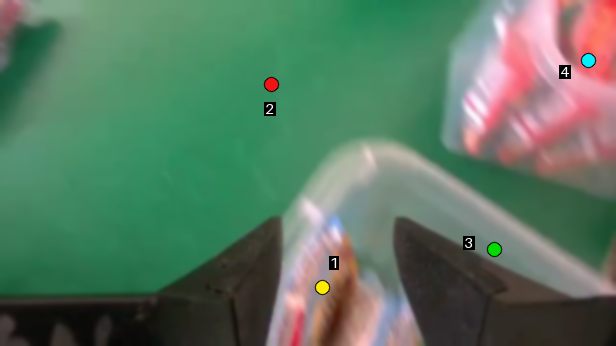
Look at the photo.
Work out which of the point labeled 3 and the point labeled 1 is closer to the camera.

the point labeled 1

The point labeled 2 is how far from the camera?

315 millimeters

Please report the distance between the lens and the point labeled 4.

255 millimeters

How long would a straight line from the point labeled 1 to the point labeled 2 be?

219 millimeters

